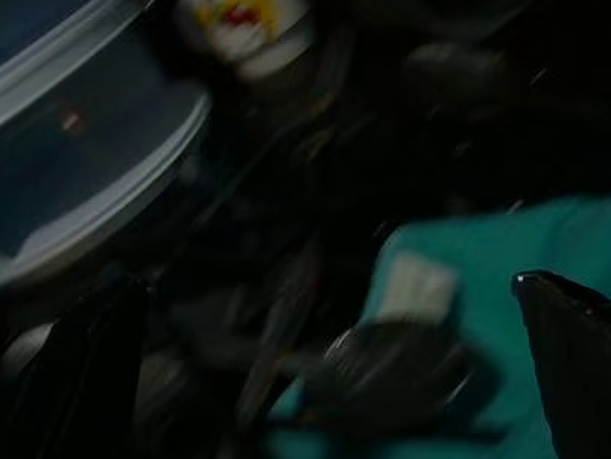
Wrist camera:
Question: What's farther from the viewpoint: the surface at (318,199) or the surface at (142,189)?
Answer: the surface at (142,189)

Question: please estimate depth for the surface at (312,60)
Answer: around 475 mm

Question: For this image, determine the depth of the surface at (332,155).
Answer: around 328 mm

Question: Calculate the distance from the surface at (332,155) to the surface at (50,60).
Answer: around 187 mm

Question: please estimate depth for the surface at (50,60)
Answer: around 369 mm

Question: What's the depth to the surface at (236,263)?
Answer: around 288 mm

